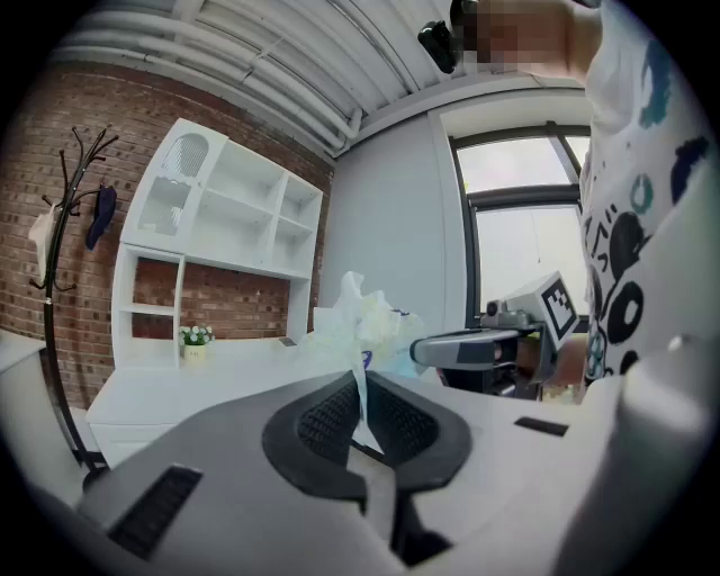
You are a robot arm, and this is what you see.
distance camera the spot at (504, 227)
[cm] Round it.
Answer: 93cm
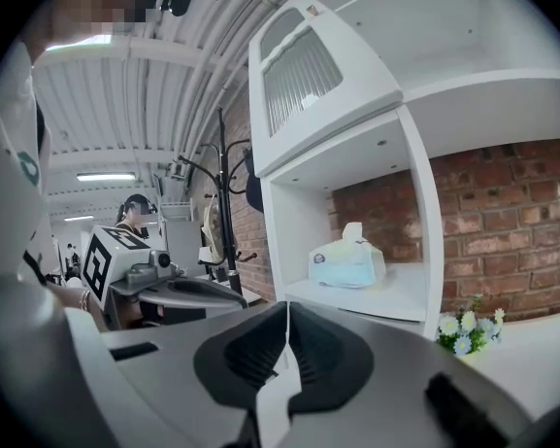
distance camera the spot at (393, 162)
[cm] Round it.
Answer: 25cm
